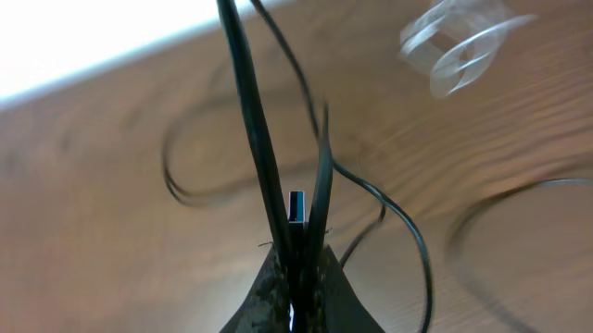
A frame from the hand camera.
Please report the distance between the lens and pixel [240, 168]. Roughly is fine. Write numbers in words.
forty centimetres
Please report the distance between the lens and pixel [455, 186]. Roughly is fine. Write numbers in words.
thirty-seven centimetres
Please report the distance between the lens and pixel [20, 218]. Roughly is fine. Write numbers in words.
forty-two centimetres
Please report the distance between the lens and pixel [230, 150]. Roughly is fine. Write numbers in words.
forty centimetres
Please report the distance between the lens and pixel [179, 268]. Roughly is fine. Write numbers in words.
thirty-nine centimetres
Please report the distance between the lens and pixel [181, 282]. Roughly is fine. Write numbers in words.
thirty-nine centimetres
